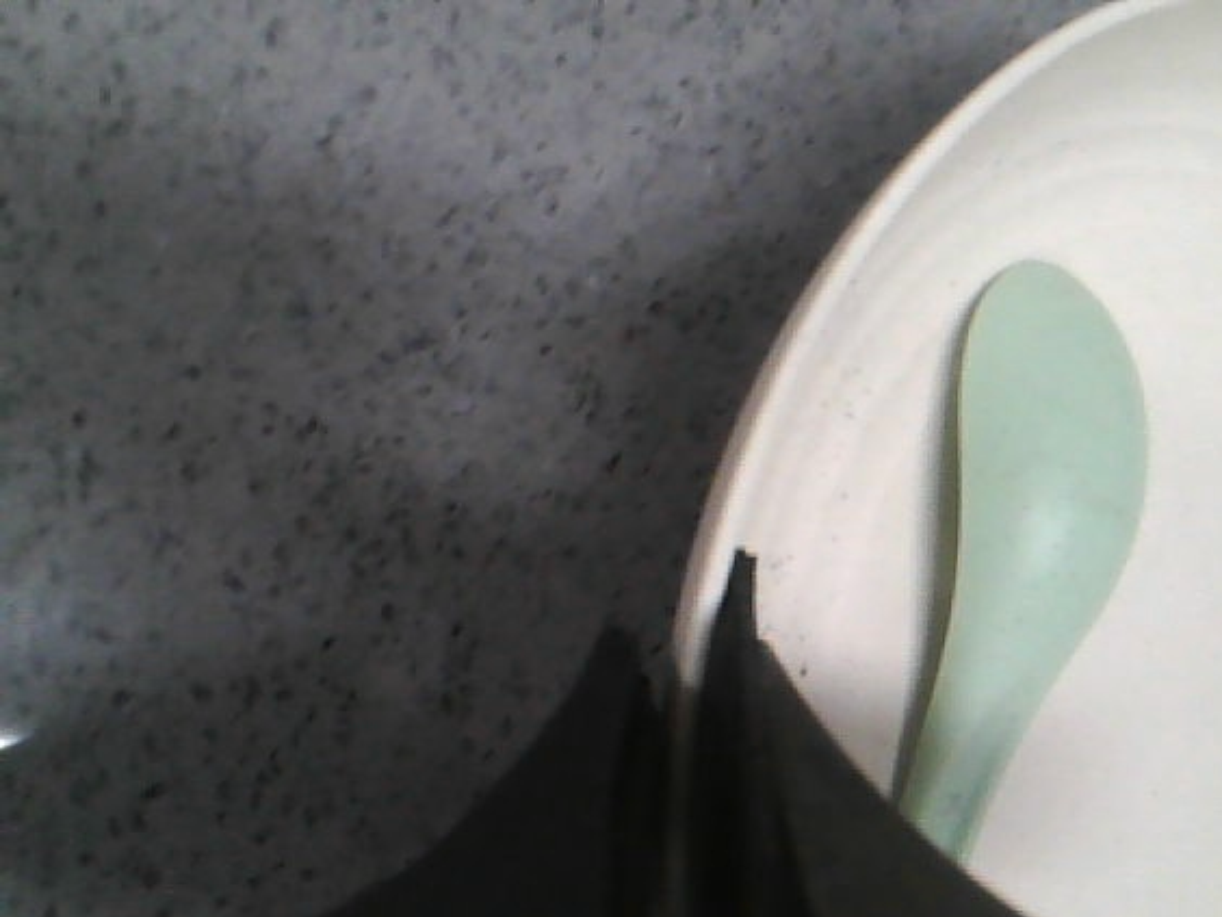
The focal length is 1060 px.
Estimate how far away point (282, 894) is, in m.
0.153
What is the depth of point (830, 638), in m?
0.170
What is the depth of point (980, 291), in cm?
18.6
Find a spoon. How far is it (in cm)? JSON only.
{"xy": [1051, 417], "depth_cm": 19.1}
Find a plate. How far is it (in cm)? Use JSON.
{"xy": [1181, 150], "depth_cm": 19.2}
